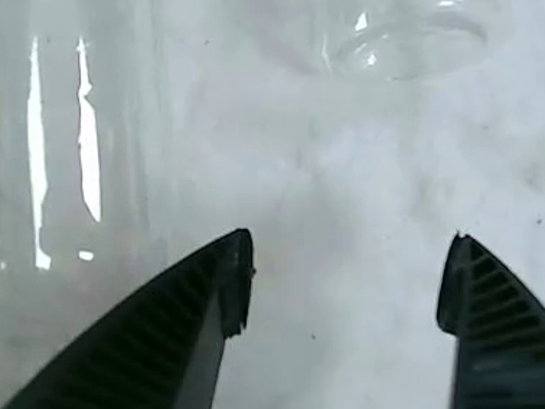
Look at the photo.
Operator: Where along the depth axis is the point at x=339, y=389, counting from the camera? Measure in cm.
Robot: I'd estimate 15.4 centimeters.
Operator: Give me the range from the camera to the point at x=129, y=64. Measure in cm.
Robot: Somewhere near 16.1 centimeters.
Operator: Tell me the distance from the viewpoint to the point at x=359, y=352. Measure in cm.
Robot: Somewhere near 15.7 centimeters.
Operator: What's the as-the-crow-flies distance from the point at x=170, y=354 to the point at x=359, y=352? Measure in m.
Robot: Roughly 0.069 meters in a straight line.
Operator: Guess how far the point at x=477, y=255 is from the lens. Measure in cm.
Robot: Maybe 12.9 centimeters.
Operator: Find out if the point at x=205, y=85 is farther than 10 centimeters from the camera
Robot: yes
